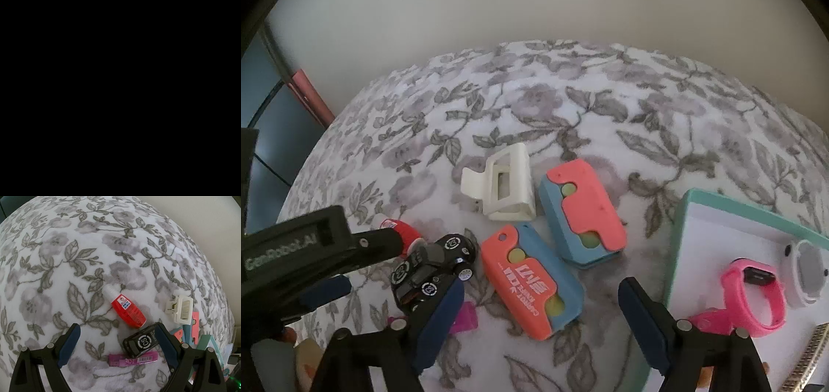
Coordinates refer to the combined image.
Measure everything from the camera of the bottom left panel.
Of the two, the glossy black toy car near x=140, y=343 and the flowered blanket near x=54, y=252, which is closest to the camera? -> The glossy black toy car
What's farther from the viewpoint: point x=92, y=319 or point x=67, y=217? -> Point x=67, y=217
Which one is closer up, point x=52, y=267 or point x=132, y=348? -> Point x=132, y=348
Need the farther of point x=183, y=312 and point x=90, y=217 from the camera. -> Point x=90, y=217
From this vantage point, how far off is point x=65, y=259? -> 0.148 m
